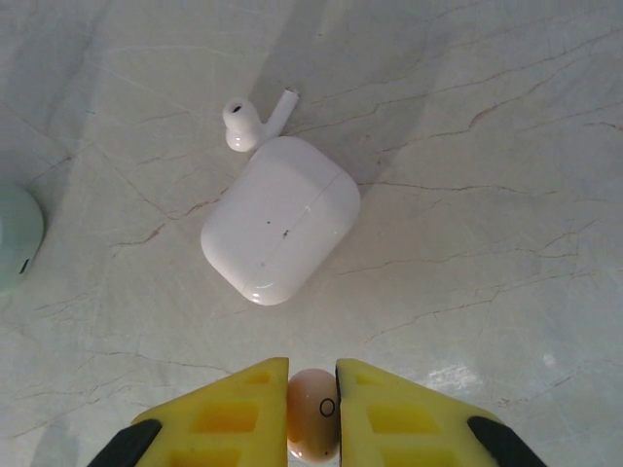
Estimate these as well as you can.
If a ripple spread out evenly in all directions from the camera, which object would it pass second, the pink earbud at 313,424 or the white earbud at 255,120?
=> the white earbud
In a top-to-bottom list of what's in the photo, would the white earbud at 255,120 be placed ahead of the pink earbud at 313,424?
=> yes
